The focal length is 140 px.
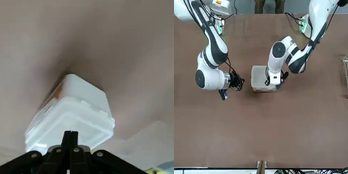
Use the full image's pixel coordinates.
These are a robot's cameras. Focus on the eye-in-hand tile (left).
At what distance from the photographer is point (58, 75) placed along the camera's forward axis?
37.8 centimetres

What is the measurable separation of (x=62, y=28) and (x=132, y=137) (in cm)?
49.7

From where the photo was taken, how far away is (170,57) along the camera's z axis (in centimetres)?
35.5

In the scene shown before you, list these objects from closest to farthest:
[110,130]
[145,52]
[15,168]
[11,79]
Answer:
[15,168] < [110,130] < [145,52] < [11,79]

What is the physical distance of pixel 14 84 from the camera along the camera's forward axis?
0.39 metres

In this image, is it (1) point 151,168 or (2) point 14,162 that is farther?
(1) point 151,168

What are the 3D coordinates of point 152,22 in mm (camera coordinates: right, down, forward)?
(138, -136, 301)

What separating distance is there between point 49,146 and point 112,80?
23.6 cm

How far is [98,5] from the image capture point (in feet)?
0.91

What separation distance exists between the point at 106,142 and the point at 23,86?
414 mm

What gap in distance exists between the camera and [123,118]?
1.647 ft

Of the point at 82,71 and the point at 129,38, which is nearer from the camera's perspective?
the point at 129,38

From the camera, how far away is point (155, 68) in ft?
1.22

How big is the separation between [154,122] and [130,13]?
0.40m

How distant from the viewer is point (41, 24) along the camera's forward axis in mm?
293

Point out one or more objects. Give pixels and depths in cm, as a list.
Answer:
- box (71, 112): 27.4 cm

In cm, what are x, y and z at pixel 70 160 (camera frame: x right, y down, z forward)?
(-1.1, 5.0, 9.5)

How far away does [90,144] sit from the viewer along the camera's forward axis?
1.120ft
